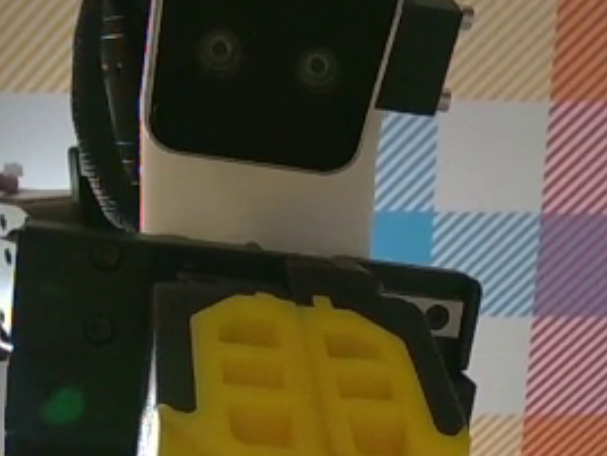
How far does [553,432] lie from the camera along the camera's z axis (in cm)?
74.4

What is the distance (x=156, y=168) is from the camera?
0.18m

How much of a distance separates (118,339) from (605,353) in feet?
2.08

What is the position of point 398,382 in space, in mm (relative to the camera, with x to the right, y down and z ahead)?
(16, 26, 147)

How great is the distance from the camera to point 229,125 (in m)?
0.17

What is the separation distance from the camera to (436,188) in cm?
70.3

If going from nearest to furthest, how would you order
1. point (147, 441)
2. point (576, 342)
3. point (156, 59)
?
point (147, 441) < point (156, 59) < point (576, 342)

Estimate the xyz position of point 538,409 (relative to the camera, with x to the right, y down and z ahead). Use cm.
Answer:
(20.2, 15.6, 74.0)

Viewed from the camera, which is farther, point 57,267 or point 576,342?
point 576,342

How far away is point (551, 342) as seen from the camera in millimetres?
729

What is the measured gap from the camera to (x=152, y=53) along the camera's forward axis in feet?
0.55

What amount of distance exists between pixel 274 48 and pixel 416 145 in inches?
21.30

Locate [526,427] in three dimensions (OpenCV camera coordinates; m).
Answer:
(0.193, 0.172, 0.743)

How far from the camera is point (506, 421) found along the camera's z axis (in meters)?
0.74

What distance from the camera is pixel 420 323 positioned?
164 mm

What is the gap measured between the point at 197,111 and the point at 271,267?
34mm

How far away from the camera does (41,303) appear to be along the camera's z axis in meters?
0.17

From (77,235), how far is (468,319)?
0.291 feet

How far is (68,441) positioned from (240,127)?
0.238 feet

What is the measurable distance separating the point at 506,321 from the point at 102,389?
58.7 centimetres

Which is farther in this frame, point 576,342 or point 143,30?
point 576,342

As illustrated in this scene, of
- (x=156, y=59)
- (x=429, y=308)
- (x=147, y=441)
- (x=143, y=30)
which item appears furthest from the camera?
(x=143, y=30)

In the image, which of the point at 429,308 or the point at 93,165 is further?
the point at 93,165
